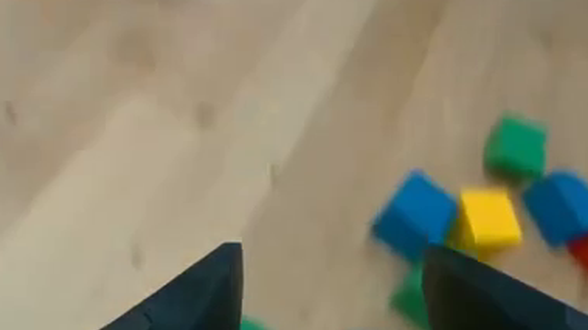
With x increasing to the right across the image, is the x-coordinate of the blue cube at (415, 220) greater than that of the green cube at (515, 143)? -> no
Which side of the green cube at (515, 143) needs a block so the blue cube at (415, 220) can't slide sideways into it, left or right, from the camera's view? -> left
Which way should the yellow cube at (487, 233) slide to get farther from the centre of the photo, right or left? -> right
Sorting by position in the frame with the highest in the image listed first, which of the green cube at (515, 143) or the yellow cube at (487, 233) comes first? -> the green cube
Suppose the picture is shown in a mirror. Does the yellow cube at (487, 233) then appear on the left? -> yes
